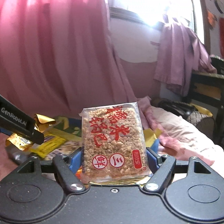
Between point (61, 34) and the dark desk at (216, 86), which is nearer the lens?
point (61, 34)
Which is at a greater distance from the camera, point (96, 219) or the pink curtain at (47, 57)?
the pink curtain at (47, 57)
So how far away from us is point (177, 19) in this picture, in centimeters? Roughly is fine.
around 63 cm
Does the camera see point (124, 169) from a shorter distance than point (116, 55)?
yes
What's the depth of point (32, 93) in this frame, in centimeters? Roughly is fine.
around 49 cm
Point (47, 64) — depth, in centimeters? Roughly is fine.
around 51 cm
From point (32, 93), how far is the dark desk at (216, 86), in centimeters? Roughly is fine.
around 95 cm
